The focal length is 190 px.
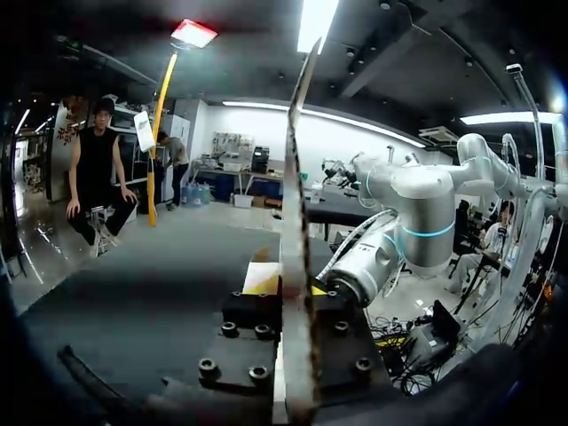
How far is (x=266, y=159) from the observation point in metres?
4.37

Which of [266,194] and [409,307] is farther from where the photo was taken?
[266,194]

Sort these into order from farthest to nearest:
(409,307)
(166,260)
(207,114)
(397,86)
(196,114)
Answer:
(207,114) > (196,114) > (397,86) > (409,307) > (166,260)

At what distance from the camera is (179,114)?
3939 millimetres

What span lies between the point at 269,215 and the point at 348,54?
139.07 inches

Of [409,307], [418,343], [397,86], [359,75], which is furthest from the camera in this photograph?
[397,86]

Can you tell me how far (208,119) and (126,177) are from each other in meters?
3.10

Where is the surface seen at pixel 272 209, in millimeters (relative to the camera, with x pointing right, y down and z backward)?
(-290, 16, -4310)

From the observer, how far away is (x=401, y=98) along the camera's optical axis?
11.371 ft

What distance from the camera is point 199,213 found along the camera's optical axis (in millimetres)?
3207

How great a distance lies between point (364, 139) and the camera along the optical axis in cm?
477.6

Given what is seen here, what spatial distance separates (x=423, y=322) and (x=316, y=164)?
4.34m

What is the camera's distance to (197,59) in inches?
108.65

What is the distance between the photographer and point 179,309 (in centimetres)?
26.7

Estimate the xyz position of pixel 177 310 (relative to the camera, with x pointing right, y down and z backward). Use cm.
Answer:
(-19.7, 18.7, -26.4)

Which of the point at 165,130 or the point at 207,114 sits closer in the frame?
the point at 165,130

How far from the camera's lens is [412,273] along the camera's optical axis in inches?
76.06

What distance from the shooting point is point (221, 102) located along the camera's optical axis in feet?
14.12

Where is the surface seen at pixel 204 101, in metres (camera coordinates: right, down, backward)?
(-2.197, -2.899, -4.155)

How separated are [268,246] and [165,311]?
0.40m

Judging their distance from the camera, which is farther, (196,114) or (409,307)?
(196,114)

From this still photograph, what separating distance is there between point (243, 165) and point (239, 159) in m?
0.29

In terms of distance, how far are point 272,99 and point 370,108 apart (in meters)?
2.67
